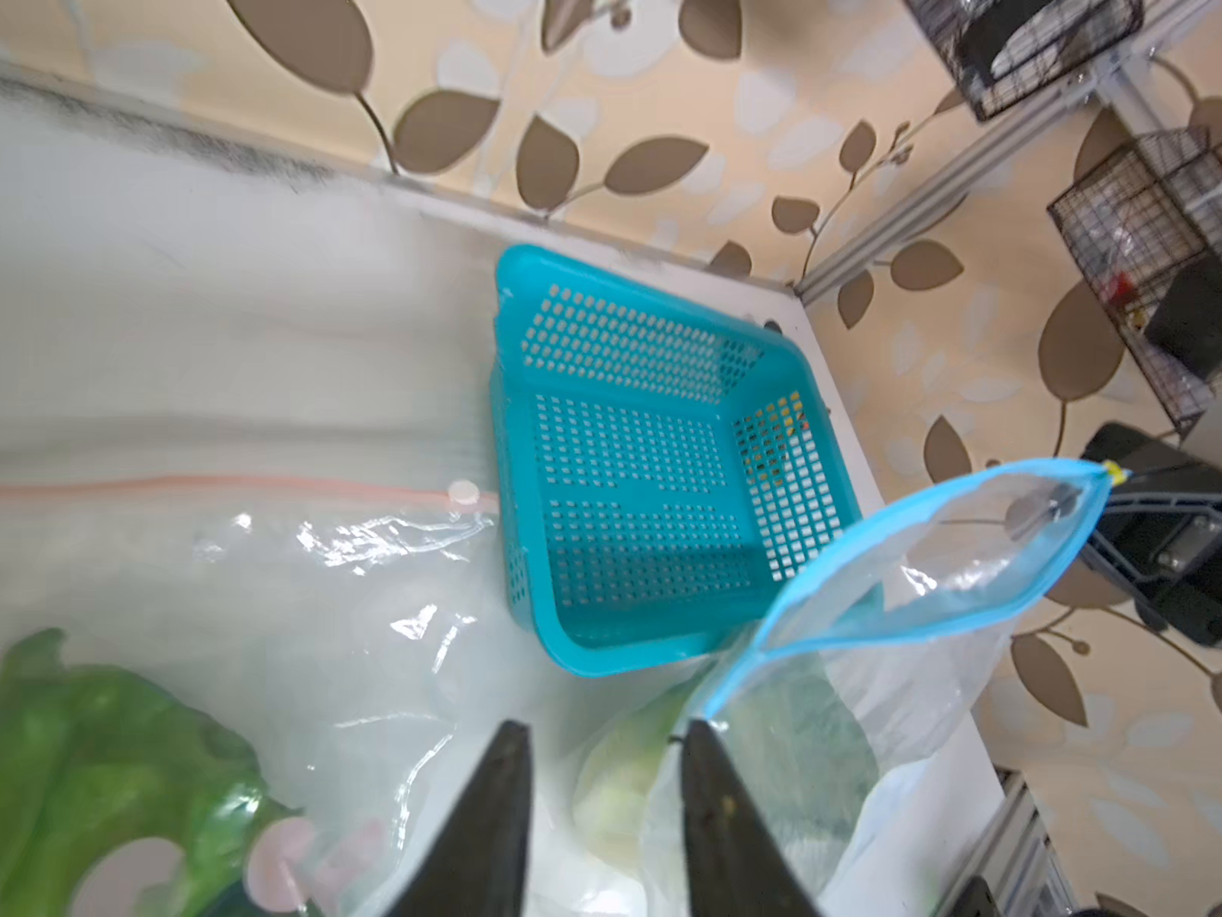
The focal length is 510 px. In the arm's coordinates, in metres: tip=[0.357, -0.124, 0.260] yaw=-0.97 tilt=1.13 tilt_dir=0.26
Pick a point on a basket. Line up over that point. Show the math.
Basket: pixel (677, 491)
Spot straight below the gripper: (334, 777)
Gap right in the image ~ 0.247 m
Gap up in the image ~ 0.226 m
Image right, in the arm's axes = (cos(yaw), sin(yaw)) = (cos(-0.97), sin(-0.97)) = (0.565, -0.825)
Image up, in the arm's axes = (-sin(yaw), cos(yaw)) = (0.825, 0.565)
Move = gap right * image right + gap up * image up = 0.247 * (0.565, -0.825) + 0.226 * (0.825, 0.565) = (0.326, -0.076) m
Target = tip + move = (0.357, -0.124) + (0.326, -0.076) = (0.683, -0.200) m
Length of the move = sqrt(0.326**2 + (-0.076)**2) = 0.335 m
Lined up before the move (within 0.02 m)? 0.335 >= 0.02, so no
